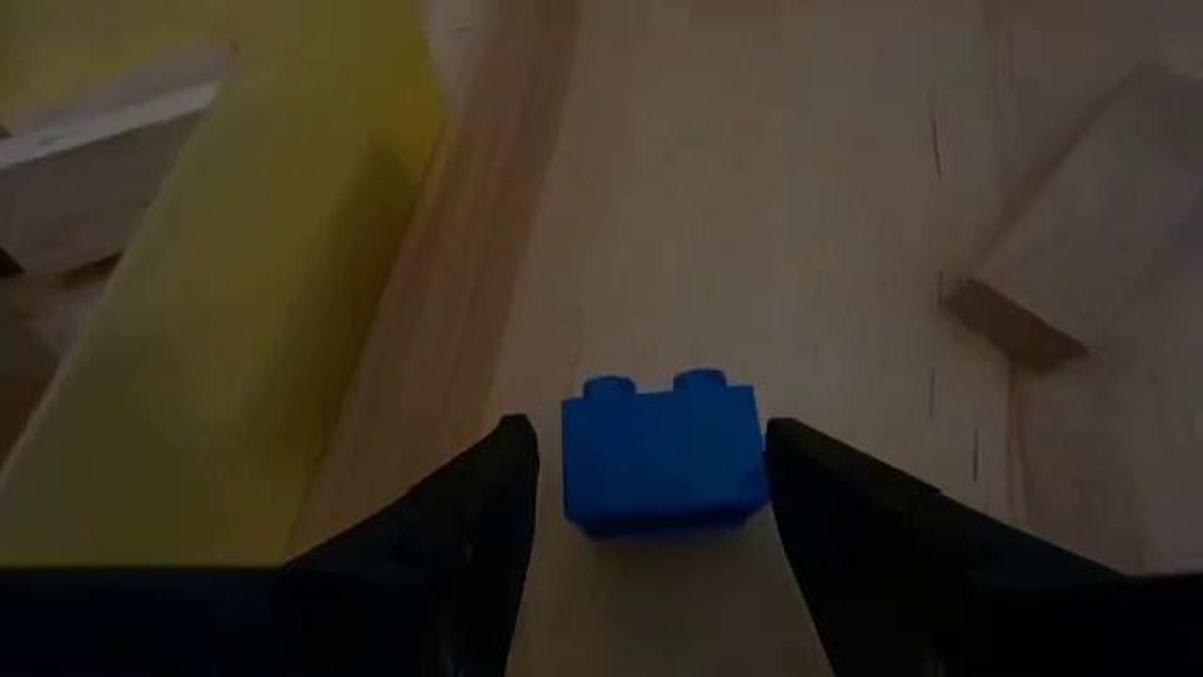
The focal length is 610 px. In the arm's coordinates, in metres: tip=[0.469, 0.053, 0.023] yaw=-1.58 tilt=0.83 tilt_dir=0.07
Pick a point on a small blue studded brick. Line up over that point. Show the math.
Small blue studded brick: at (662, 452)
Where the gripper would land: (661, 449)
Error right in the picture ≈ 0.000 m
Error up in the picture ≈ -0.004 m
Picture right, in the arm's axes = (cos(yaw), sin(yaw)) = (cos(-1.58), sin(-1.58)) = (-0.009, -1.000)
Picture up, in the arm's axes = (-sin(yaw), cos(yaw)) = (1.000, -0.009)
Move = error right * picture right + error up * picture up = 0.000 * (-0.009, -1.000) + (-0.004) * (1.000, -0.009) = (-0.004, 0.000) m
New position = tip + move = (0.469, 0.053) + (-0.004, 0.000) = (0.465, 0.053) m
Length of the move = sqrt((-0.004)^2 + 0.000^2) = 0.004 m
Lined up already (within 0.02 m)? 0.004 < 0.02, so yes
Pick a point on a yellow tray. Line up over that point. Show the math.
Yellow tray: at (224, 322)
Where the gripper would land: (661, 449)
Error right in the picture ≈ -0.067 m
Error up in the picture ≈ 0.013 m
Picture right, in the arm's axes = (cos(yaw), sin(yaw)) = (cos(-1.58), sin(-1.58)) = (-0.009, -1.000)
Picture up, in the arm's axes = (-sin(yaw), cos(yaw)) = (1.000, -0.009)
Move = error right * picture right + error up * picture up = -0.067 * (-0.009, -1.000) + 0.013 * (1.000, -0.009) = (0.014, 0.067) m
New position = tip + move = (0.469, 0.053) + (0.014, 0.067) = (0.483, 0.120) m
Length of the move = sqrt(0.014^2 + 0.067^2) = 0.068 m
Lined up already (within 0.02 m)? 0.068 >= 0.02, so no
